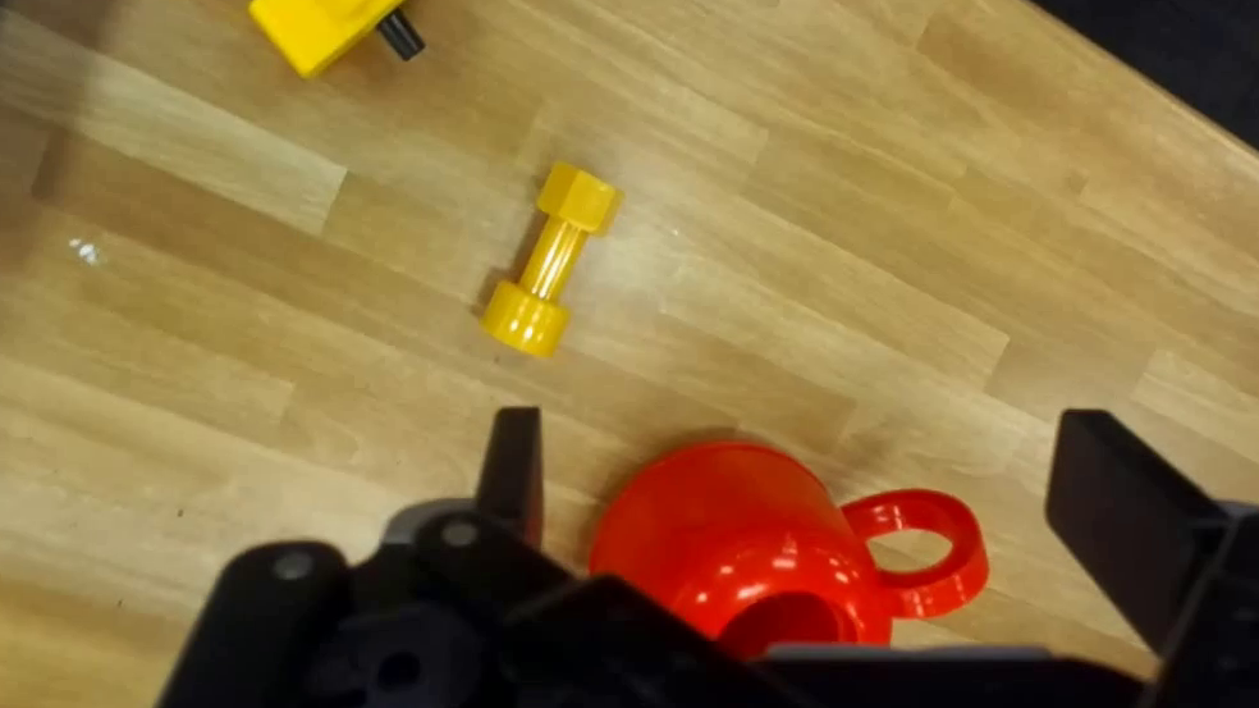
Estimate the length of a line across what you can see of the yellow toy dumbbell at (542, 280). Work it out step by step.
Real span ≈ 6.7 cm
Edge pixels: (512, 345), (593, 175)
Span in pixels = √((593 − 512)² + (345 − 175)²) = 188 px
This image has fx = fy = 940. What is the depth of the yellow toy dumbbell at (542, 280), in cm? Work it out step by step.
Distance from the camera = focal length × real span ÷ span in pixels = 940 × 6.7 ÷ 188 = 33.5 cm
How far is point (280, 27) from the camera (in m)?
0.29
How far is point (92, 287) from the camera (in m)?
0.33
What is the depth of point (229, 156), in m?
0.33
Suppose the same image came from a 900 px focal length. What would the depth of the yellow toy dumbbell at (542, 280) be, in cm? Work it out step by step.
Distance from the camera = focal length × real span ÷ span in pixels = 900 × 6.7 ÷ 188 = 32.1 cm
